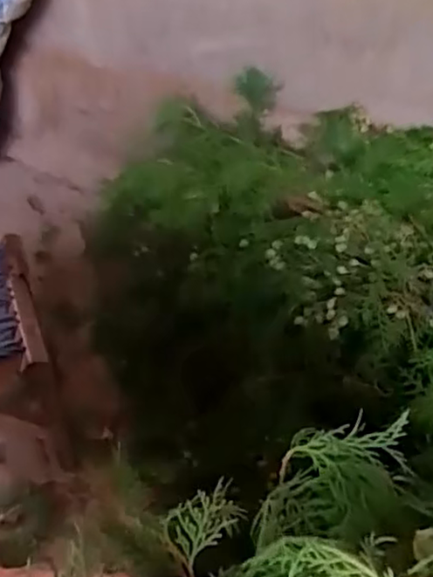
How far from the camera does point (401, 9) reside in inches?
40.61

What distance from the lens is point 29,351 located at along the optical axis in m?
0.711

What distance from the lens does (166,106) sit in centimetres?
106.2

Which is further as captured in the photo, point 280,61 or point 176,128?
point 280,61

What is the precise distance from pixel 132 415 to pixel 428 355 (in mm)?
445

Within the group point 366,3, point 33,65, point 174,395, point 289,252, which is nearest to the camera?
point 289,252

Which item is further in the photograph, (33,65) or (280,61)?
(33,65)

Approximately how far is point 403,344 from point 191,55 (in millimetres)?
765

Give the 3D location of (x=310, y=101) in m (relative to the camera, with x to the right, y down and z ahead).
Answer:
(0.189, -0.378, 1.247)

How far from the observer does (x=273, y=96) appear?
1.116 meters

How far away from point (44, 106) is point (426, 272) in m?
0.902

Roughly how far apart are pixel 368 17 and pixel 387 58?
0.087 meters

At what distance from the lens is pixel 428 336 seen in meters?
0.735

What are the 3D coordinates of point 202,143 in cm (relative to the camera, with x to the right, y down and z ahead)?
(-2.3, -23.4, 99.0)

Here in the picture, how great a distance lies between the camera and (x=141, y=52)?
127.9 centimetres

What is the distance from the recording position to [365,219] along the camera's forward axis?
0.861m

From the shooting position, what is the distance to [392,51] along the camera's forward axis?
108.6cm

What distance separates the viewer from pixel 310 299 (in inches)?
30.51

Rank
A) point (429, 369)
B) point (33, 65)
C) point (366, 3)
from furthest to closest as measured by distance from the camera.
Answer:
point (33, 65) > point (366, 3) > point (429, 369)

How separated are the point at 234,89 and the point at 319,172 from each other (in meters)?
0.290

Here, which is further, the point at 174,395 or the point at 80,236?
the point at 80,236

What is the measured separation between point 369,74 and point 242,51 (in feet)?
0.803

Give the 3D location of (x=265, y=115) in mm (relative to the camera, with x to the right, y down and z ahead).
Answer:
(88, -310, 1102)
